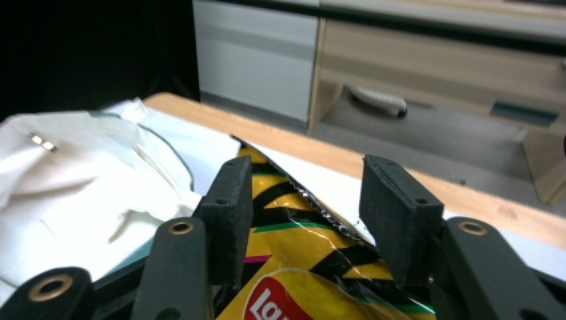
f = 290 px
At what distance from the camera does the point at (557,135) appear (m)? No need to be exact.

~1.17 meters

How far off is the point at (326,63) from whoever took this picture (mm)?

~1426 millimeters

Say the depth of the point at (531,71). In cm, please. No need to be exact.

~109 centimeters

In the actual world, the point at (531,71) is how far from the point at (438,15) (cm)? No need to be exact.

~42 centimeters

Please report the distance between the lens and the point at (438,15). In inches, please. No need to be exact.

~42 inches

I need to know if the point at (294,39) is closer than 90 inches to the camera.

Yes

